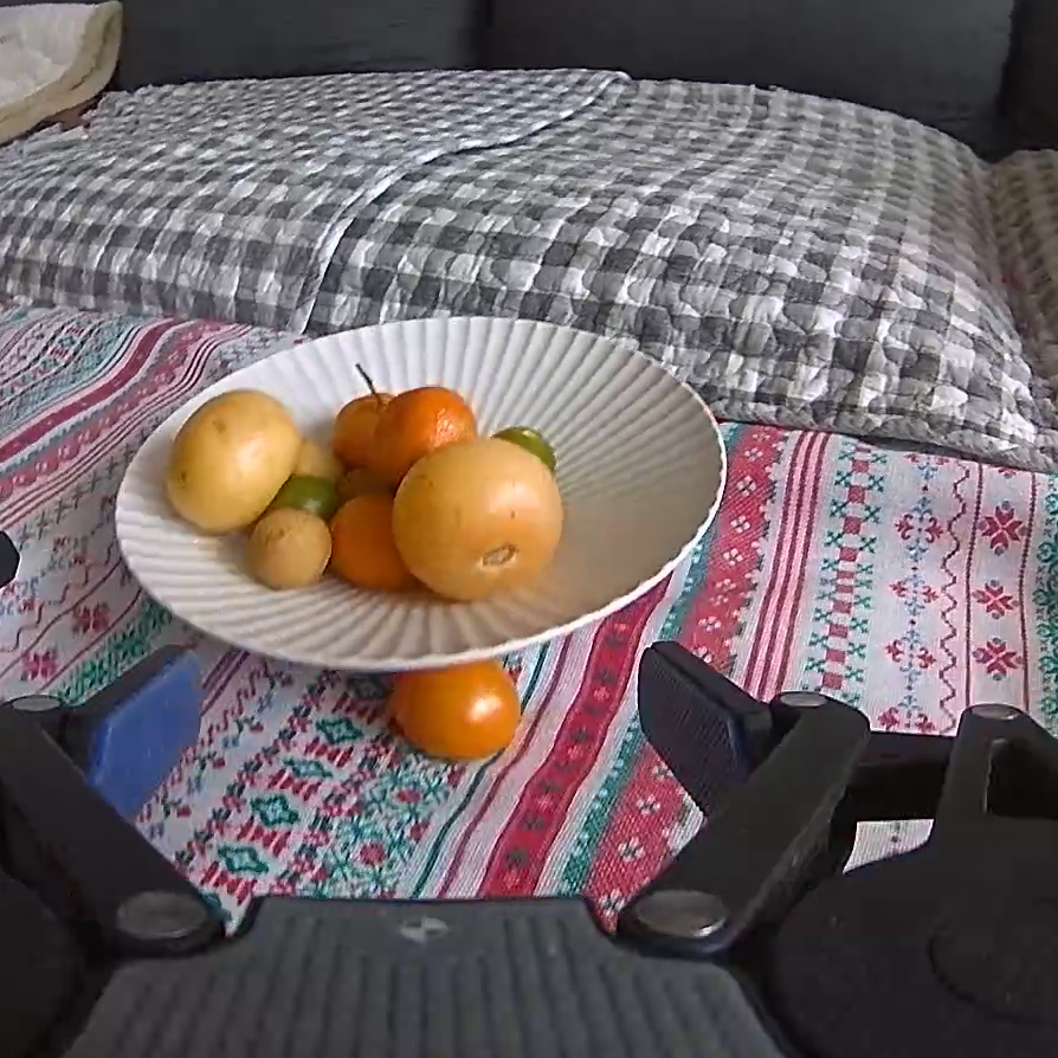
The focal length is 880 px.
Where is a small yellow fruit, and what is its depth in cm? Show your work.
Pixel: (232, 457)
Opposite edges: (186, 520), (274, 399)
Span in pixels = √((274 − 186)² + (520 − 399)²) = 150 px
True span ≈ 5.0 cm
Distance = focal length × true span ÷ span in pixels = 880 × 5.0 ÷ 150 = 29.3 cm
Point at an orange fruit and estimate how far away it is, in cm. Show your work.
Pixel: (482, 510)
Opposite edges: (397, 545), (558, 491)
Span in pixels = √((558 − 397)² + (545 − 491)²) = 170 px
True span ≈ 5.0 cm
Distance = focal length × true span ÷ span in pixels = 880 × 5.0 ÷ 170 = 25.9 cm
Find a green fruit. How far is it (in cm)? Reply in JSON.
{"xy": [310, 495], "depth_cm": 29.1}
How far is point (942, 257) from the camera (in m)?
0.394
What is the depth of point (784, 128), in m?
0.620
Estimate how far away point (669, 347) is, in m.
0.370
